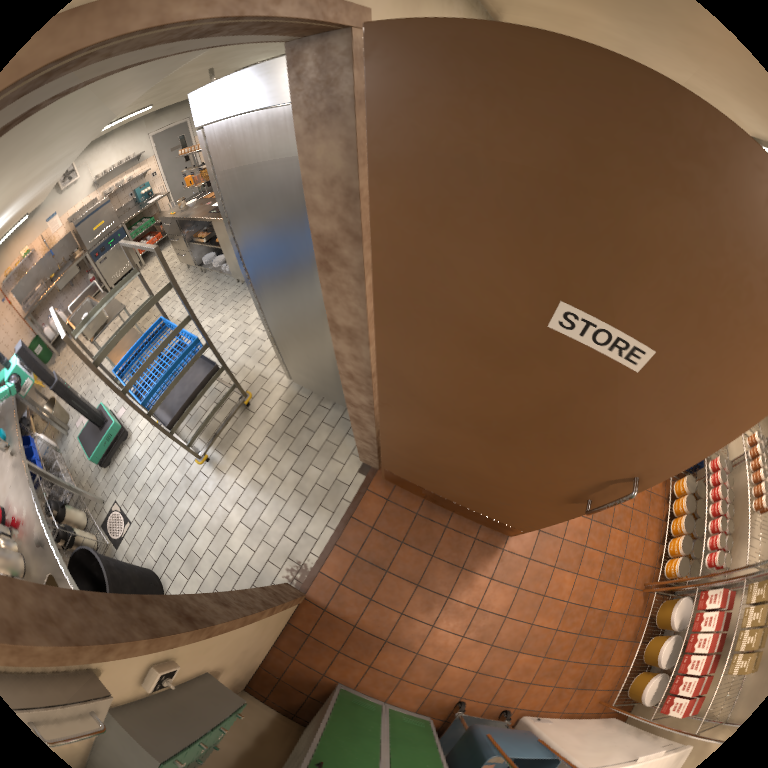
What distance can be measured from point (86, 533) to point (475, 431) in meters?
2.445

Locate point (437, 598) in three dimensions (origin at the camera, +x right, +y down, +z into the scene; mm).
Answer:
(309, 1238, 1393)

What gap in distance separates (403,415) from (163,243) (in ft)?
18.564

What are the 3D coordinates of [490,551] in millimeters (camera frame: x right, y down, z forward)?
(647, 1018, 1535)

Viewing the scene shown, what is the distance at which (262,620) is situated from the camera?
90.1 centimetres

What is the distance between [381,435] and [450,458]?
308 millimetres

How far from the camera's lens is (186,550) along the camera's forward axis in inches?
58.42

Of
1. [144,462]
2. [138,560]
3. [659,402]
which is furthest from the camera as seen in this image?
[144,462]

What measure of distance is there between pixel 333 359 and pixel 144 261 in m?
4.750

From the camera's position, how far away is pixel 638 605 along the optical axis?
3.747ft

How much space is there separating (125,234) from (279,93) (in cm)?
457.8

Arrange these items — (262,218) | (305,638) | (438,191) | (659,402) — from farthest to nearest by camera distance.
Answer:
1. (305,638)
2. (262,218)
3. (659,402)
4. (438,191)

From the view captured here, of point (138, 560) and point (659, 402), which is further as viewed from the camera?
point (138, 560)

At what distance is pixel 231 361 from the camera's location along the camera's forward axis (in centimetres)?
235.5

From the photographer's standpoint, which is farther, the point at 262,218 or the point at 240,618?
the point at 262,218

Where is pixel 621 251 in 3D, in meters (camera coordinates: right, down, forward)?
(0.325, -0.181, 0.288)

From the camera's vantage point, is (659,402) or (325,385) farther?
(325,385)

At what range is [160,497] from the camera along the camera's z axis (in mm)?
1672

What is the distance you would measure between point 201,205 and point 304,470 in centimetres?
303.2

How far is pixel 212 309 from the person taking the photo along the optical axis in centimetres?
275.6

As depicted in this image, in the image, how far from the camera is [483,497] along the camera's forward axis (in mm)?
1228

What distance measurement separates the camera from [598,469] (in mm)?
661

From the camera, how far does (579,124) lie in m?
0.198
